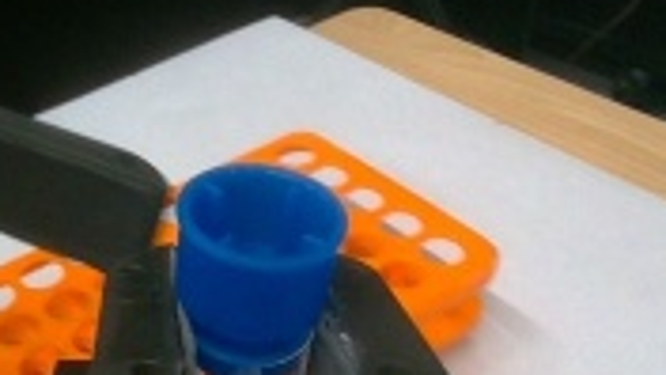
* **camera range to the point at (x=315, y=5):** 1.684 meters
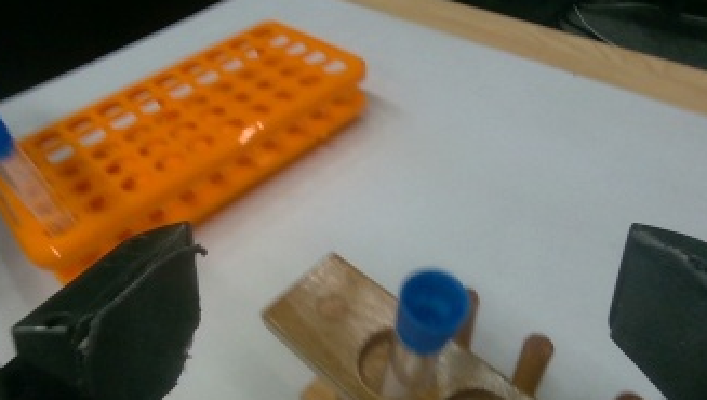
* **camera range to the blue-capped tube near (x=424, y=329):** 0.103 meters
